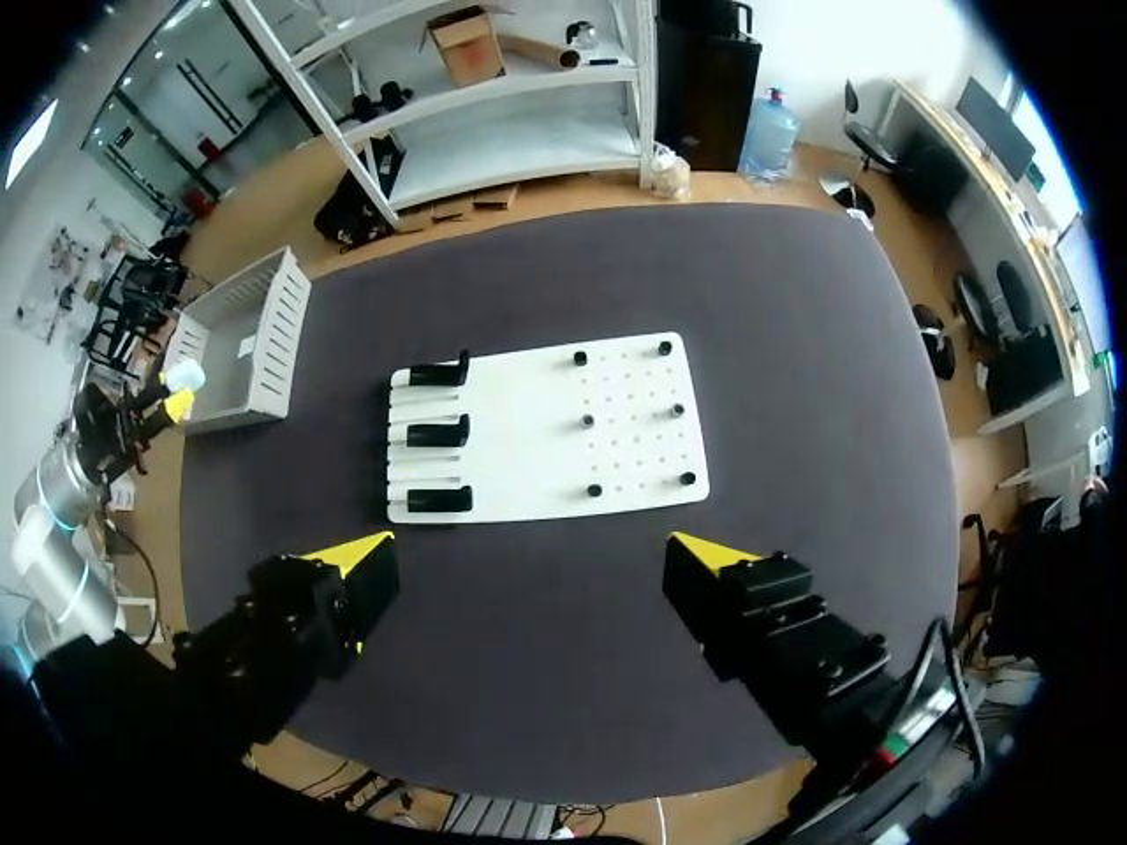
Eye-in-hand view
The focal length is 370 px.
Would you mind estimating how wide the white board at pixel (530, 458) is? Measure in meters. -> 0.16 m.
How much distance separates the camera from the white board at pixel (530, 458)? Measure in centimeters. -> 33 cm.
